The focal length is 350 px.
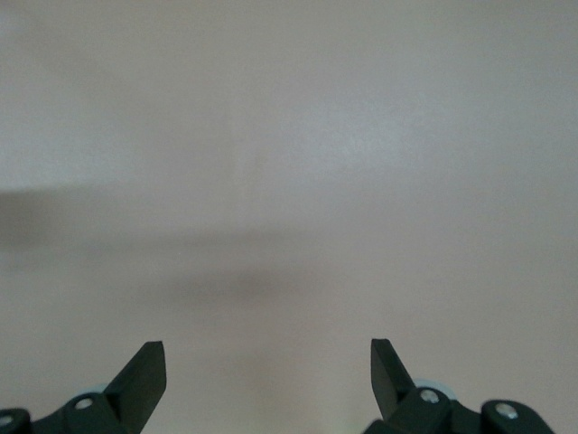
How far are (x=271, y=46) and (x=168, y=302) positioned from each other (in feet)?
1.64

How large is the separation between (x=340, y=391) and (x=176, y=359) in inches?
12.67

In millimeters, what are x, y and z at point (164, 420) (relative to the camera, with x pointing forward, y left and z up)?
(686, 251, -401)

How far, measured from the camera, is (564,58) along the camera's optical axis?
22.88 inches

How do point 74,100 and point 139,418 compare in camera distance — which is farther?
point 74,100

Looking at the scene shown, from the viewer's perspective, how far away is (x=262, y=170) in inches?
24.66

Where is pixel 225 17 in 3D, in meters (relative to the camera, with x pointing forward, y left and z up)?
(0.601, 0.114, 0.348)

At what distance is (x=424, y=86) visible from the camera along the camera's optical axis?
0.60 metres

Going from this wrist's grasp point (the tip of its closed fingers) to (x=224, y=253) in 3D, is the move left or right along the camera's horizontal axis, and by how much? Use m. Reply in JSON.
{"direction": "left", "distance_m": 0.113}

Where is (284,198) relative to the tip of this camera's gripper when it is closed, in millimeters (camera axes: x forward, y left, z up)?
(466, 2, 96)

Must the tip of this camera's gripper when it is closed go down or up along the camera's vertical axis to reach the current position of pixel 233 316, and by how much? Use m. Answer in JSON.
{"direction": "down", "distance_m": 0.126}

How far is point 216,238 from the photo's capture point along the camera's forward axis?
2.110 feet

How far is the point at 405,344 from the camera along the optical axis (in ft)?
2.13

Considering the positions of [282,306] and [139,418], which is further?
[282,306]

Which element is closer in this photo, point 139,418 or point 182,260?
point 139,418

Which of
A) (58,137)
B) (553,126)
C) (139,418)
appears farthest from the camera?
(58,137)

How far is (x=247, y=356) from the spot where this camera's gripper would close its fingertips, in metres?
0.55

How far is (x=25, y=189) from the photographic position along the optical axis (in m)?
0.65

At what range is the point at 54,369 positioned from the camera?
2.248ft

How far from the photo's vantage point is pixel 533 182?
0.60 m

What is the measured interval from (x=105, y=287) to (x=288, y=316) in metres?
0.35

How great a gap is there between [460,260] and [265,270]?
0.35m

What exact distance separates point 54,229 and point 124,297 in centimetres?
18.4

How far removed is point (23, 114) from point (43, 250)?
0.26 metres

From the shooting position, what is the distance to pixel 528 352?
0.64 meters

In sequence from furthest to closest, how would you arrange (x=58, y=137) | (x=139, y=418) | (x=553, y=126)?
(x=58, y=137) > (x=553, y=126) > (x=139, y=418)

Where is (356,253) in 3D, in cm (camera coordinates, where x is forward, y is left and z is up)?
(63.5, -11.8, -6.4)
